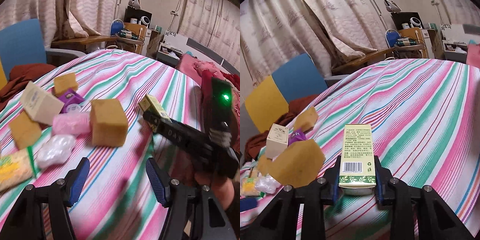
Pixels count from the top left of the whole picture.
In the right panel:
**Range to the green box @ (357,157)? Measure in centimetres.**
I'd estimate 10.0cm.

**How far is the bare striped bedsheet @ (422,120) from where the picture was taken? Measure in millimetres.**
Somewhere near 143mm.

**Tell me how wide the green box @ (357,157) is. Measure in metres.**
Looks like 0.030m.

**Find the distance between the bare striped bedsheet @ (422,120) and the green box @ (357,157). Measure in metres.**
They're about 0.109m apart.

